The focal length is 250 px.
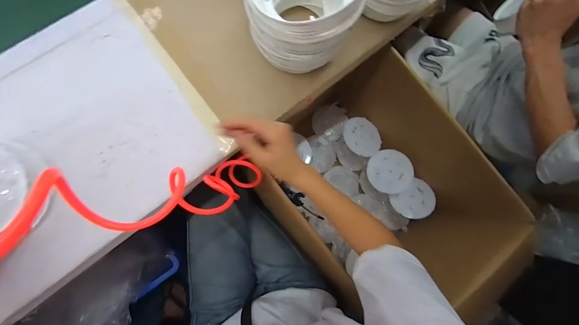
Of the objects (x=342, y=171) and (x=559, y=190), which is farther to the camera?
(x=559, y=190)

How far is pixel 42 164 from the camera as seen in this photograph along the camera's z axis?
0.360 metres

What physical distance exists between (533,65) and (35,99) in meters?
0.874

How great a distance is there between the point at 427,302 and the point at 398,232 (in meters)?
0.568

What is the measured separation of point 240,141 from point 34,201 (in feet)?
0.740

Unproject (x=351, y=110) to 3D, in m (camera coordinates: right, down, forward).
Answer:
(0.210, -0.178, 0.833)

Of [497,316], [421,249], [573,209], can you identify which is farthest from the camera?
[573,209]

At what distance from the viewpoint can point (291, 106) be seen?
43.1cm

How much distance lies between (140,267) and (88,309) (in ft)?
0.458

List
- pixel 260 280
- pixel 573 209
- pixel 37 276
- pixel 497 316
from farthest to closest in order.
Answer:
pixel 573 209 → pixel 497 316 → pixel 260 280 → pixel 37 276

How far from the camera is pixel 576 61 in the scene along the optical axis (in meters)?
0.532

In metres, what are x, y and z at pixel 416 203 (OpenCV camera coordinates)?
(0.388, 0.127, 0.750)

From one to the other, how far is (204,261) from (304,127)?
1.745ft

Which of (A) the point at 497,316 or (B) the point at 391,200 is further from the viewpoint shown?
(A) the point at 497,316

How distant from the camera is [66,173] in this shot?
369mm

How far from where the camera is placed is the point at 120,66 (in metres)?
0.409

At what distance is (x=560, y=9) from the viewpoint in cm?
42.3

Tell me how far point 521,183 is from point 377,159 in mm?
977

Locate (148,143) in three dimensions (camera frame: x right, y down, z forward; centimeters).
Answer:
(-23.2, -3.1, 40.5)

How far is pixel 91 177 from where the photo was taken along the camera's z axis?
14.87 inches

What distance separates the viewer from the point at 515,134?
1.861 feet

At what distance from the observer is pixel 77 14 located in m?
0.404
